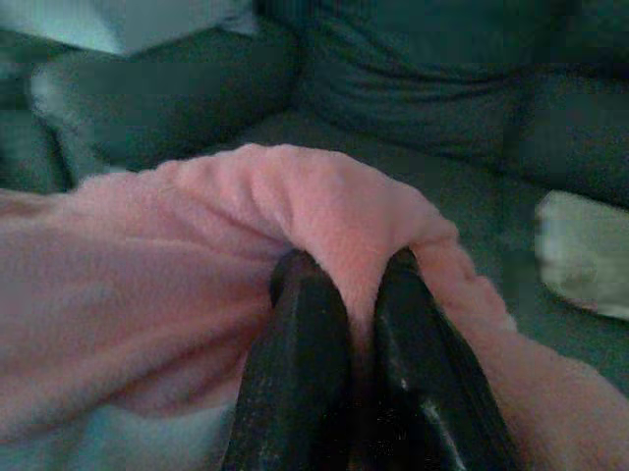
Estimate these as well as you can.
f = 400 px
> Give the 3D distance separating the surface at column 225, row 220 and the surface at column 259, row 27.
Around 84.6 cm
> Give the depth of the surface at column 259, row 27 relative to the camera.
Around 83.0 cm
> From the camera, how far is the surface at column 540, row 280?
Around 53.3 cm
